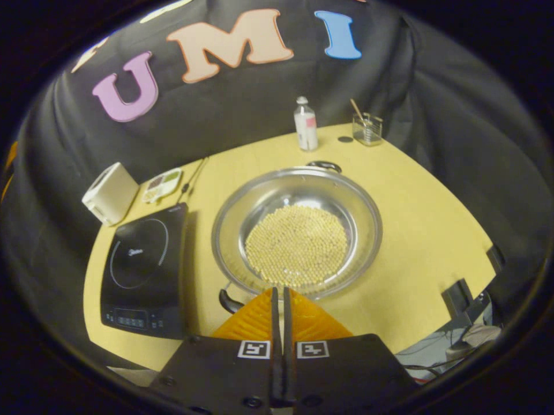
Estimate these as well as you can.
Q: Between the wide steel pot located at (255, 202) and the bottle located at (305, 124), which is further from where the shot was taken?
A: the bottle
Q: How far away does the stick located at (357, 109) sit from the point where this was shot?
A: 50.7 cm
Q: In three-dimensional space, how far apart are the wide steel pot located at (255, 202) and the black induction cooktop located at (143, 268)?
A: 29.3 cm
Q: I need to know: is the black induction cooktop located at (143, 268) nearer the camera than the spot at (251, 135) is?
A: yes
